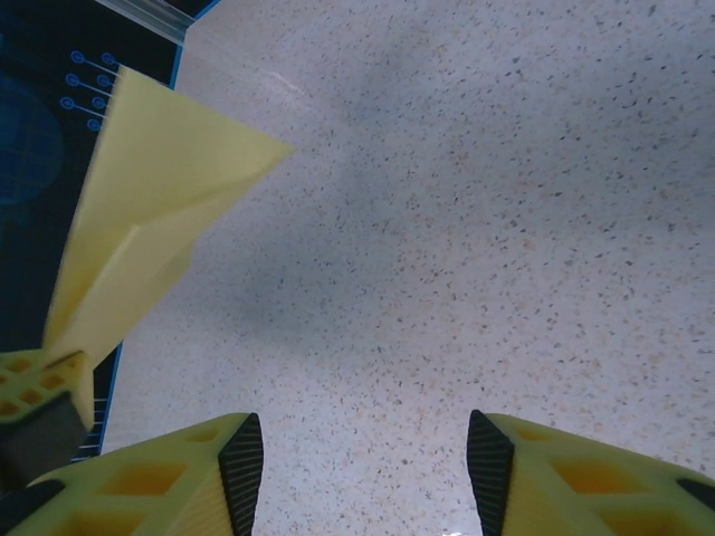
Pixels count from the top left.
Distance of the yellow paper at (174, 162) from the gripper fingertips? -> About 19.0 cm.
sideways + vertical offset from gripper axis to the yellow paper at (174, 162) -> 9.8 cm left; 2.3 cm up.
